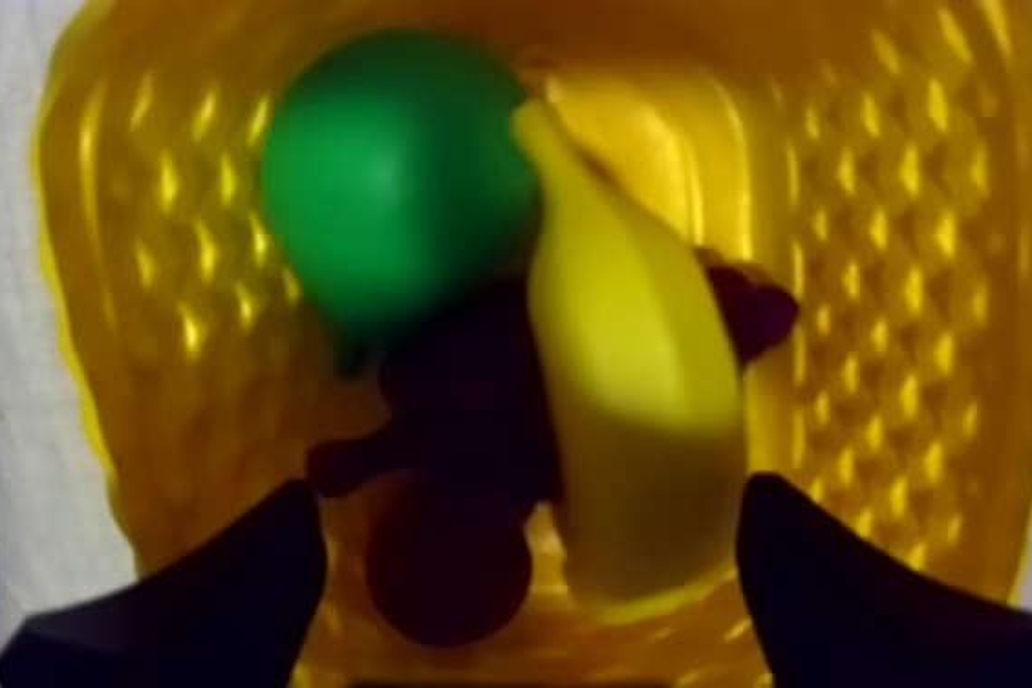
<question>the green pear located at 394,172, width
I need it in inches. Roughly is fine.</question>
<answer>2 inches.</answer>
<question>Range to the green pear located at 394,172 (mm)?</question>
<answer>129 millimeters.</answer>
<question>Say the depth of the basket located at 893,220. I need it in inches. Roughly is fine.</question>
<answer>6 inches.</answer>
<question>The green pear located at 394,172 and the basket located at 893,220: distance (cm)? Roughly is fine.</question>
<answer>12 centimeters.</answer>
